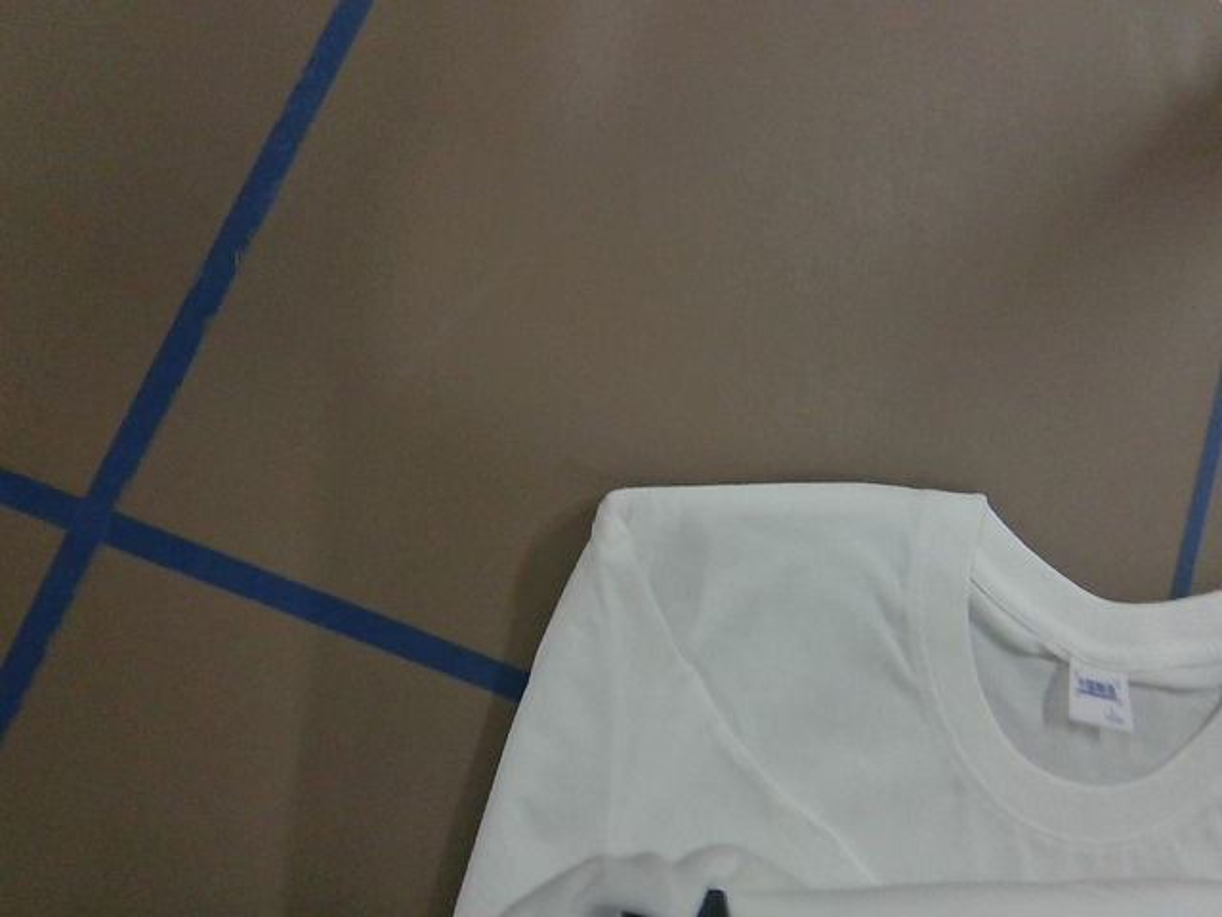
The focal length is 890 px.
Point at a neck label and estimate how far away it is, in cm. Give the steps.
Pixel: (1096, 688)
Opposite edges: (1101, 669), (1101, 726)
Span in pixels = 726 - 669 = 57 px
Actual span ≈ 2.3 cm
Depth = focal length · actual span / span in pixels = 890 · 2.3 / 57 = 35.9 cm
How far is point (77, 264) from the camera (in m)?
0.27
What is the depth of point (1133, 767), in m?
0.36
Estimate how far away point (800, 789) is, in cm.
32.0
